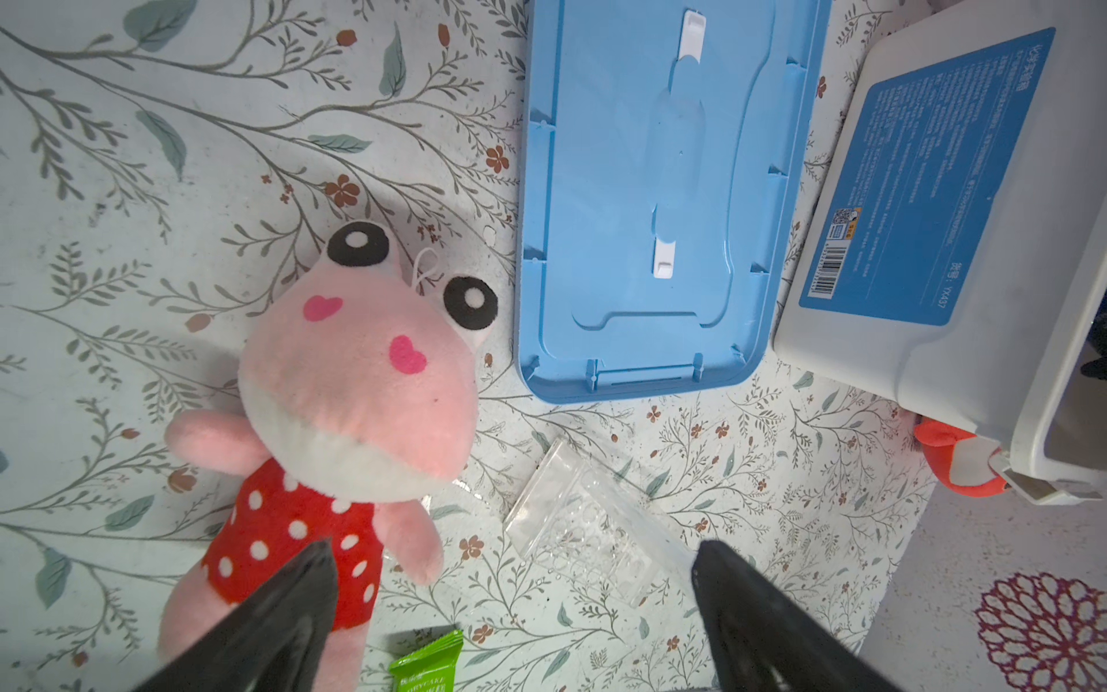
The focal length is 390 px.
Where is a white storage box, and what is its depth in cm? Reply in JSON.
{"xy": [868, 353], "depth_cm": 29.0}
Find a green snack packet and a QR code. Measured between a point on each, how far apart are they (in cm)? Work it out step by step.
Green snack packet: pixel (427, 662), depth ≈ 27.6 cm
QR code: pixel (843, 217), depth ≈ 32.7 cm
Difference in the image plane ≈ 46.3 cm
Depth difference = 32.7 - 27.6 = 5.1 cm
Total distance = √(difference in the image plane² + depth difference²) = √(46.3² + 5.1²) = 46.6 cm
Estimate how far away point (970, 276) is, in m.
0.249
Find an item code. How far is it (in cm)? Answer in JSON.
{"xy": [949, 287], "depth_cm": 25.7}
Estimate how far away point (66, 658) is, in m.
0.199
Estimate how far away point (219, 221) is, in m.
0.188
